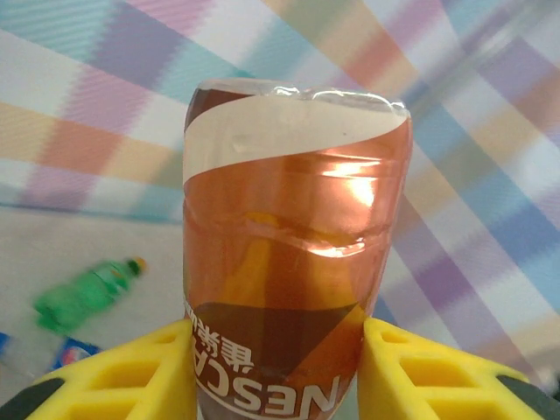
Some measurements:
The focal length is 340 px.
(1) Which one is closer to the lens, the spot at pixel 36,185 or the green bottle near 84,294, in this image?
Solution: green bottle near 84,294
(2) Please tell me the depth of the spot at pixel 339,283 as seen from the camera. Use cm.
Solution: 7.5
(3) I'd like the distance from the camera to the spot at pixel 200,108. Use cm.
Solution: 7.8
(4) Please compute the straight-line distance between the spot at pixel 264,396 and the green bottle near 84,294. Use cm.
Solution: 43.6
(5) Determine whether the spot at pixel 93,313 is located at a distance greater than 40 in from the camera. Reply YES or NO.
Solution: NO
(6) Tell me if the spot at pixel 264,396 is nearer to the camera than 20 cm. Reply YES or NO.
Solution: YES
